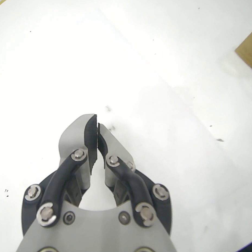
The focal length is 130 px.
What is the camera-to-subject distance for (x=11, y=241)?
0.448 feet

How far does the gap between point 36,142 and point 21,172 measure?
0.048 metres

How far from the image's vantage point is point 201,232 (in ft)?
0.458

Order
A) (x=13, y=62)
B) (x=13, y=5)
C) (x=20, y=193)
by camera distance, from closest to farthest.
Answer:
(x=20, y=193)
(x=13, y=62)
(x=13, y=5)

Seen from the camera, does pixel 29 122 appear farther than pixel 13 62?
No

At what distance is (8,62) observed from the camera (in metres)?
0.195

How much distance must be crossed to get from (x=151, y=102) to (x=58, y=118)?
126mm

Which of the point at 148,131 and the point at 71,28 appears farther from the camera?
the point at 71,28

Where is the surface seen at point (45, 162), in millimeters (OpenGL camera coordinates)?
(-106, -49, -156)

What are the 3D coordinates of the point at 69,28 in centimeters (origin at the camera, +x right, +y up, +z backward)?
(-9.5, 16.7, -20.2)

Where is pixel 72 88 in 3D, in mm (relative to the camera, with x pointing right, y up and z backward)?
(-76, 55, -177)

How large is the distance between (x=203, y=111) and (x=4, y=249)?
31.6 cm

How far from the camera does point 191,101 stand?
0.167 meters

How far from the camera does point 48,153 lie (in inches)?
6.24

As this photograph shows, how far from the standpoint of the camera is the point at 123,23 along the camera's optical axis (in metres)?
0.197

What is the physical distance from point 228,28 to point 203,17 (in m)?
0.036

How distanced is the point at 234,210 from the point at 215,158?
5.6 centimetres

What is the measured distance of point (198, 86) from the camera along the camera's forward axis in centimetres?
17.1

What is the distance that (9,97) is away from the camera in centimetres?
18.0

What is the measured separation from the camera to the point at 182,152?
15.5 cm

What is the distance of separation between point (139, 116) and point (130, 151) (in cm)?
4.4

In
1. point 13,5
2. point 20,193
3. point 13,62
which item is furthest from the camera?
point 13,5

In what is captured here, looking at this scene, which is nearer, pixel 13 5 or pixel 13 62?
pixel 13 62
